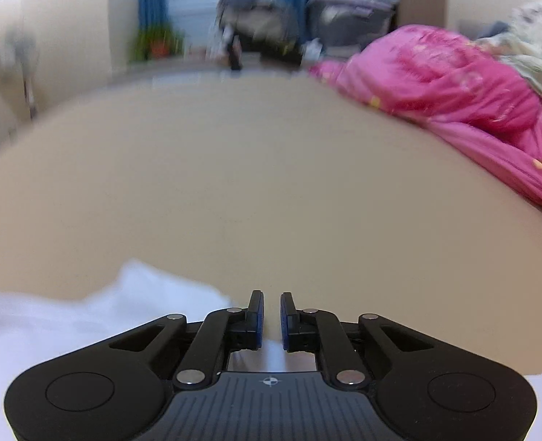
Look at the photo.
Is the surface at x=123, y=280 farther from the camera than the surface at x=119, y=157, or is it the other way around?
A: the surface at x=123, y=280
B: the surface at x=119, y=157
B: the surface at x=119, y=157
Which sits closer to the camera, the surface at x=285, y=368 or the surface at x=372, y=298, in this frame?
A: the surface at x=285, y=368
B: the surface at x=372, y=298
A: the surface at x=285, y=368
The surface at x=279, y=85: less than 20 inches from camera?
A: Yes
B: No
B: No
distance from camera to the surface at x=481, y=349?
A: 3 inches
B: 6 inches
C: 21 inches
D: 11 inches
B: 6 inches
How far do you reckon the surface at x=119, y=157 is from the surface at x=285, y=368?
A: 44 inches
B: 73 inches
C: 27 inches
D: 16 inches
D: 16 inches
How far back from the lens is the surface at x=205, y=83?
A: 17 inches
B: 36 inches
B: 36 inches
